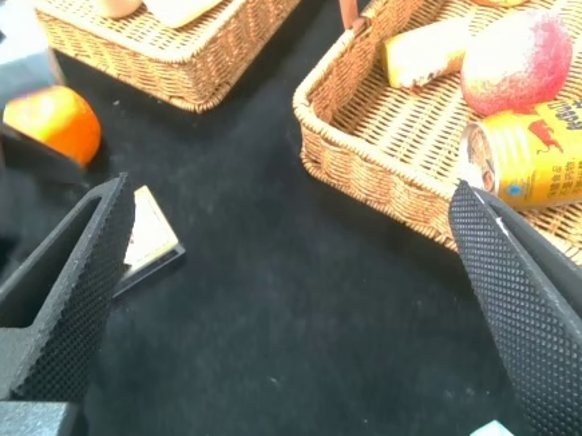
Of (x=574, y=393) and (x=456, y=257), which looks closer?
(x=574, y=393)

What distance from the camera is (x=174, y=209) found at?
349 mm

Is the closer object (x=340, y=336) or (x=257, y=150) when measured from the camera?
(x=340, y=336)

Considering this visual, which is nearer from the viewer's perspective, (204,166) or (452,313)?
(452,313)

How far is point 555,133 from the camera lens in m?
0.263

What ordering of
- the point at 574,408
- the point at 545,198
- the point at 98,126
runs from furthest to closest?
the point at 98,126
the point at 545,198
the point at 574,408

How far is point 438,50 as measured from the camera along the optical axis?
1.138 ft

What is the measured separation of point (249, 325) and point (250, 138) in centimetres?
15.8

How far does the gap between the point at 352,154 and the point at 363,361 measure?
0.443 feet

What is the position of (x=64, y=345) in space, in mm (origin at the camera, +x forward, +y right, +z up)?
(80, -43, -25)

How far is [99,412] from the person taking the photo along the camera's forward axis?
0.287 metres

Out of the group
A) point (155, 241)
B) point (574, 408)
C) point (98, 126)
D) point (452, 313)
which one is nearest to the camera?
point (574, 408)

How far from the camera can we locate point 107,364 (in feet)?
0.986

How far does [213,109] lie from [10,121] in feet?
0.542

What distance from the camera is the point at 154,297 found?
31.8cm

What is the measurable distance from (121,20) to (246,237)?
293mm

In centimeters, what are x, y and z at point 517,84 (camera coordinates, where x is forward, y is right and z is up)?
(29.8, 15.0, 8.9)

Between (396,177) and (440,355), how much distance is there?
0.381 ft

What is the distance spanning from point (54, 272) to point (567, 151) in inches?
10.82

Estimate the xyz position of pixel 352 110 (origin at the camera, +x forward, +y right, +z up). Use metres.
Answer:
(0.365, 0.051, 0.089)

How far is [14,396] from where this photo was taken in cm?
6.5

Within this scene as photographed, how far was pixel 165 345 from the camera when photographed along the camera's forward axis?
0.302 m

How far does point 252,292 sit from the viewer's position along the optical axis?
31.3 centimetres
